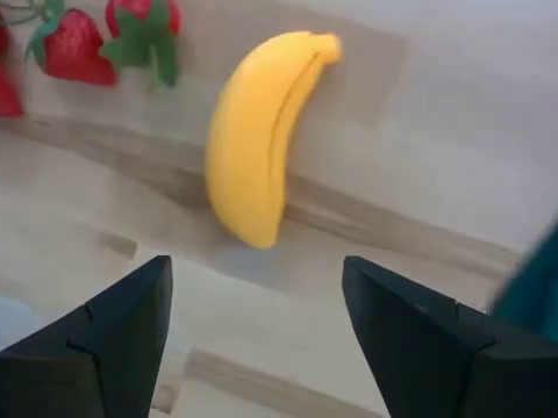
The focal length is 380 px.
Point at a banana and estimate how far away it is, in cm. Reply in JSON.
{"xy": [271, 85], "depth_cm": 15.1}
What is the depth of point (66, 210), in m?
0.199
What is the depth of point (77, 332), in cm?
6.2
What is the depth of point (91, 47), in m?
0.164
